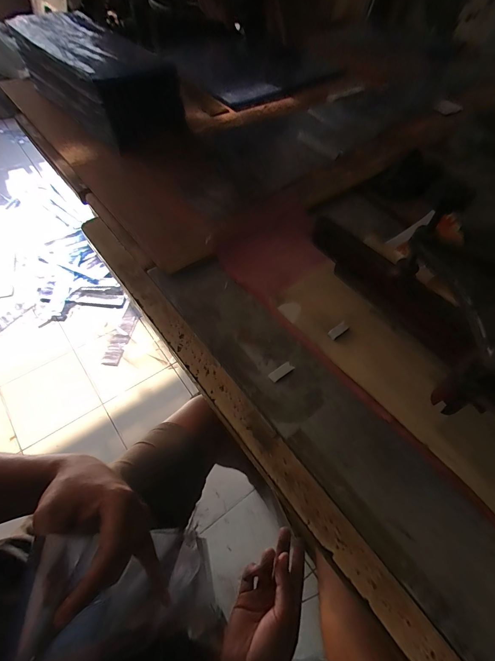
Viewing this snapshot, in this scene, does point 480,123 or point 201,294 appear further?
point 480,123

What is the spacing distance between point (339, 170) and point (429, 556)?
0.58 metres

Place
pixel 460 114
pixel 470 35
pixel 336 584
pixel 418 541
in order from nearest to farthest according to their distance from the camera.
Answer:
pixel 418 541 < pixel 336 584 < pixel 460 114 < pixel 470 35

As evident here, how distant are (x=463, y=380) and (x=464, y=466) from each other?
0.12 m

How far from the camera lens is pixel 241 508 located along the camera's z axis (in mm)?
1091

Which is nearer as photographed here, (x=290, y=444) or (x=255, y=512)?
(x=290, y=444)

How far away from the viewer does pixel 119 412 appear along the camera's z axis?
1320 mm

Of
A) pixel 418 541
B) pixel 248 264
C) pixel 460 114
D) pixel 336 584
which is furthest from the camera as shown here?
pixel 460 114

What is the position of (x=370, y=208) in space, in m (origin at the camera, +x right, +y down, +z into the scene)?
(0.220, -0.216, 0.574)

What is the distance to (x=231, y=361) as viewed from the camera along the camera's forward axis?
391 millimetres

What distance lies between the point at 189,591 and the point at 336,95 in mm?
1074

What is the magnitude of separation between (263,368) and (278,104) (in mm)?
707

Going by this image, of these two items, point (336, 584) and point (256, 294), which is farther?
point (336, 584)

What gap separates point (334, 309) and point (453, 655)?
347mm

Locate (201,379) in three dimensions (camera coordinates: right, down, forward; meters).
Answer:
(-0.054, 0.059, 0.383)

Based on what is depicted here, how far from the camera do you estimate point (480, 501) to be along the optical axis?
1.002ft

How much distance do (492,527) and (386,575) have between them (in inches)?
4.56

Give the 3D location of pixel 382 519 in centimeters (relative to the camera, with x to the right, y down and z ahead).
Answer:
(12.9, 18.1, 29.7)

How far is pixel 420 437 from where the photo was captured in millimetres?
335

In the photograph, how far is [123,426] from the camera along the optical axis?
130.3 centimetres

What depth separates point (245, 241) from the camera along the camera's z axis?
0.47m

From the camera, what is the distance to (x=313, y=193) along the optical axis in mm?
559

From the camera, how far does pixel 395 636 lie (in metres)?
0.25
